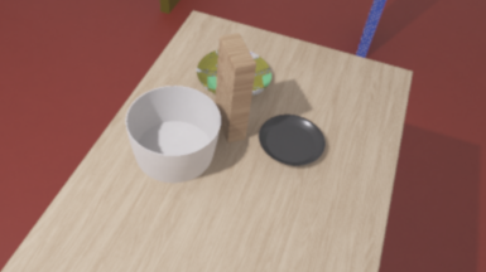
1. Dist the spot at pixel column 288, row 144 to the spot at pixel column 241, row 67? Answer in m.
0.244
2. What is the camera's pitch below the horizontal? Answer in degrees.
49
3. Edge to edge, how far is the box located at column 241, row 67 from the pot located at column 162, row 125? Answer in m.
0.024
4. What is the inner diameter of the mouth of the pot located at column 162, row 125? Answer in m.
0.181
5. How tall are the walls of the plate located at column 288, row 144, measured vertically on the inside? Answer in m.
0.013
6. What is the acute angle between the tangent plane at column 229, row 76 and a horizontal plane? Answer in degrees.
89
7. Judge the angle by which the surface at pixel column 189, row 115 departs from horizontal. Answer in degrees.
83
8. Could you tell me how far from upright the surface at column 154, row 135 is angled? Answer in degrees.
89
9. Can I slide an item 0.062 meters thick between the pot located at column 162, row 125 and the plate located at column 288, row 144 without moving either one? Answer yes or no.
yes
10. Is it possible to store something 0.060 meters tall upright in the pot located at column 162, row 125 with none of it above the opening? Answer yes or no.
yes
